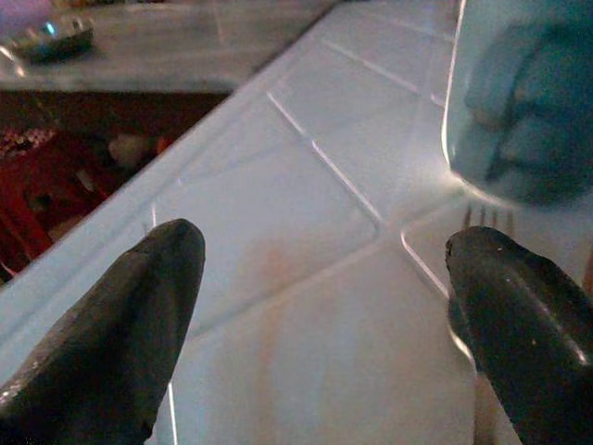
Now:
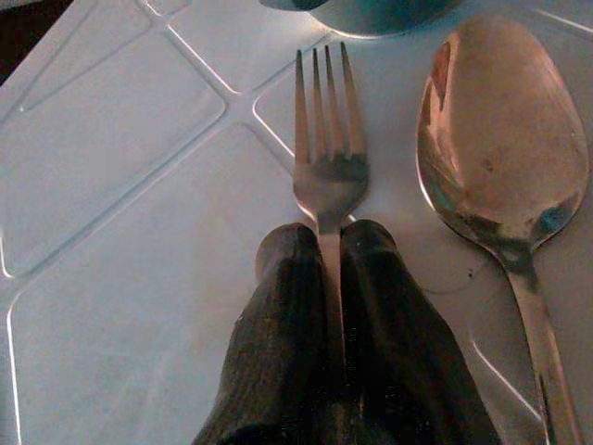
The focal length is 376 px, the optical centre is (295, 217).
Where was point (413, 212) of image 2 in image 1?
hidden
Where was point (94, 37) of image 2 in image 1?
[246, 137]
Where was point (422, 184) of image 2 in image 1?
hidden
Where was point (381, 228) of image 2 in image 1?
hidden
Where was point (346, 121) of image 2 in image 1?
hidden
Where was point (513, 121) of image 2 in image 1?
out of view
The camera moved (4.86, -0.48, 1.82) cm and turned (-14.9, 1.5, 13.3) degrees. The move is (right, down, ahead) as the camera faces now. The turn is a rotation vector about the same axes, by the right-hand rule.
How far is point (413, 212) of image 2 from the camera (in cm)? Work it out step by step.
Match in image 1: hidden, so can't triangulate
Depth: about 10.7 cm
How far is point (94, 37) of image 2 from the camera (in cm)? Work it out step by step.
Match in image 1: (246, 137)
Lens distortion: small
Corrected for the turn = (246, 137) rotated by (14.9, -1.5, -13.3) degrees = (200, 43)
Disparity in x = 200 - 94 = 106 px
Pixels from centre = 200 - 295 = -95 px
Depth = (focal length * move right - pixels from centre * move ahead) / disparity = (376 * 4.86 - (-95) * 1.82) / 106 = (1827.36 - (-172.9)) / 106 = 2000.26 / 106 = 18.9 cm
